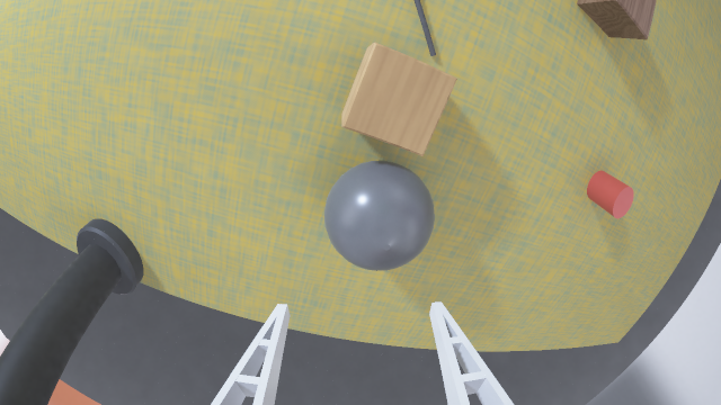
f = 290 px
Figure out whether the block at [397, 99] lies left or right of the hand.
[a] right
[b] left
a
Give me the side offset to the ball, measured from the fingertips.
Right by 1 centimeter
How far from the tips of my gripper is the cylinder?
[a] 15 centimeters
[b] 25 centimeters
[c] 42 centimeters
[d] 9 centimeters
b
Can you see if the spot at pixel [157, 137] is left of the fingertips?
[a] Yes
[b] No
a
Check whether the spot at pixel [593, 182] lies right of the TCP.
[a] Yes
[b] No
a
In gripper coordinates, how is the spot at pixel [586, 137] offset from the fingertips?
[a] left by 21 centimeters; down by 5 centimeters; forward by 13 centimeters
[b] left by 21 centimeters; up by 5 centimeters; forward by 13 centimeters
[c] right by 21 centimeters; up by 5 centimeters; forward by 13 centimeters
[d] right by 21 centimeters; down by 5 centimeters; forward by 13 centimeters
c
